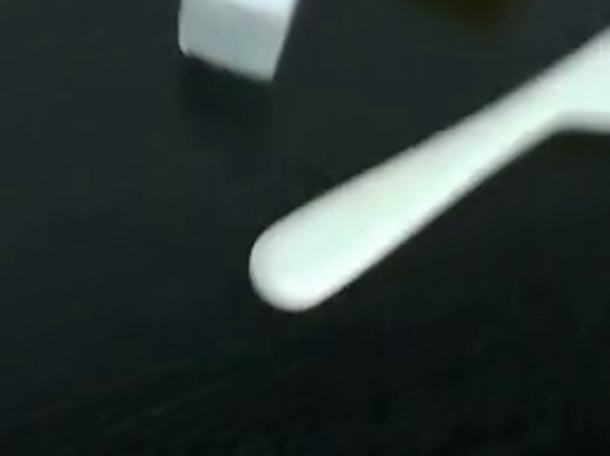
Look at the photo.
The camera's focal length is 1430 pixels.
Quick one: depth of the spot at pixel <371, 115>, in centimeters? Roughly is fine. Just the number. 38
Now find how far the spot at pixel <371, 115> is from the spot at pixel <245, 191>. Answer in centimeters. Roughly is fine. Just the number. 4
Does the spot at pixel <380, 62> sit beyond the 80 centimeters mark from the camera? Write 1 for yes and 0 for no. 0
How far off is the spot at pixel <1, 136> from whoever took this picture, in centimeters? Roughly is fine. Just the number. 37
